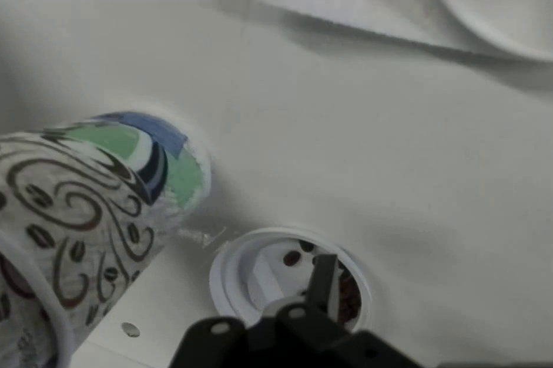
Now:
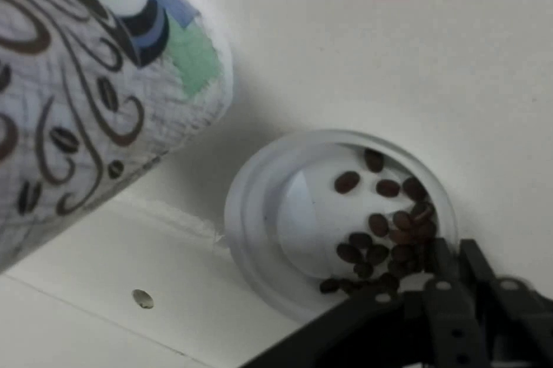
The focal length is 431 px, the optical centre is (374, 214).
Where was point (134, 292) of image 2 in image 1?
[123, 324]
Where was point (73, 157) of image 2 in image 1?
[114, 282]
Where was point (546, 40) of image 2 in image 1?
[433, 173]
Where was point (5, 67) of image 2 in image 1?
[82, 244]
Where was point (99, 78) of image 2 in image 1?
[128, 225]
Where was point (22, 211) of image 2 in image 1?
[88, 324]
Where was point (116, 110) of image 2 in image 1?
[137, 241]
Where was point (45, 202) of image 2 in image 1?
[99, 313]
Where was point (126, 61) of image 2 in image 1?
[143, 204]
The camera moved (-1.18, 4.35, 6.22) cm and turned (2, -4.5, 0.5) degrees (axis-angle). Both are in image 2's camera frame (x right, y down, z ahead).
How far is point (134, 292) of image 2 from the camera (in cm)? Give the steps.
Same point in image 1: (123, 324)
Lens distortion: small
Without the rotation = (123, 324) rotated by (-2, 4.5, -0.5) degrees = (165, 337)
Shift in y = 337 − 292 = 45 px
Pixels from centre = 337 − 214 = 123 px
Depth = (focal length × move down − pixels from centre × move ahead) / shift = (431 × 4.35 − 123 × 6.22) / 45 = (1874.85 − 765.06) / 45 = 1109.79 / 45 = 24.7 cm
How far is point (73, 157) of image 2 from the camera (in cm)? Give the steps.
Same point in image 1: (114, 282)
Lens distortion: small
Without the rotation = (114, 282) rotated by (-2, 4.5, -0.5) degrees = (157, 296)
Shift in y = 296 − 157 = 139 px
Pixels from centre = 296 − 214 = 82 px
Depth = (focal length × move down − pixels from centre × move ahead) / shift = (431 × 4.35 − 82 × 6.22) / 139 = (1874.85 − 510.04) / 139 = 1364.81 / 139 = 9.8 cm
